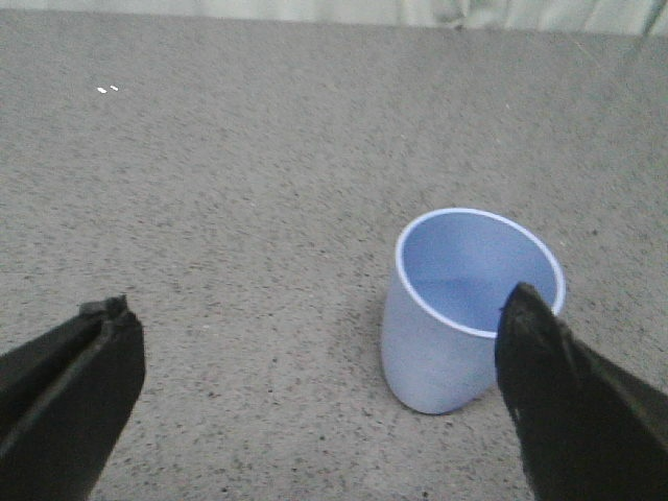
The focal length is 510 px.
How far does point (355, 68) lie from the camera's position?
579 mm

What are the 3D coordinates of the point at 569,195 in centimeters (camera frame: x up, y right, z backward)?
(2.8, 20.5, -45.1)

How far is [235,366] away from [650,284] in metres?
0.306

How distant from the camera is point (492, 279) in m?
0.283

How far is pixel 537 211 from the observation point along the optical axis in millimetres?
433

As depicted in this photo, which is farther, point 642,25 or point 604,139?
point 642,25

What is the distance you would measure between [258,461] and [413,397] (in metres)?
0.090

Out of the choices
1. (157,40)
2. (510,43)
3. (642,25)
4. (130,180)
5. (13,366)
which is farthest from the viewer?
(642,25)

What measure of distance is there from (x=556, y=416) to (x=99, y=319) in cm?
7.8

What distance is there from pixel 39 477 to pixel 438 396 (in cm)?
22.8

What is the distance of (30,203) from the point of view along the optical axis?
38.7cm

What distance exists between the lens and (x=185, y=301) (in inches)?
13.27

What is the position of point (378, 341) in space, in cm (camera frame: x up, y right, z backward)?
(-7.4, 2.8, -32.9)

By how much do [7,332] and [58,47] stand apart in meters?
0.363

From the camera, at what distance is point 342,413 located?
293 millimetres

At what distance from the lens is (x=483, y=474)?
0.909 feet

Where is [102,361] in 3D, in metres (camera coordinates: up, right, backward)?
(-0.022, -0.038, -0.086)

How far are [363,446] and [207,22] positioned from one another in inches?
20.91

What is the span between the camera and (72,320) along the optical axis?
8.6 cm

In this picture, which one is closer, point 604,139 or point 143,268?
point 143,268

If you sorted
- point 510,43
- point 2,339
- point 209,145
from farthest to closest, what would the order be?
point 510,43, point 209,145, point 2,339

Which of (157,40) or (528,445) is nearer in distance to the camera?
(528,445)

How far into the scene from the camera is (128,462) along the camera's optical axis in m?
0.265
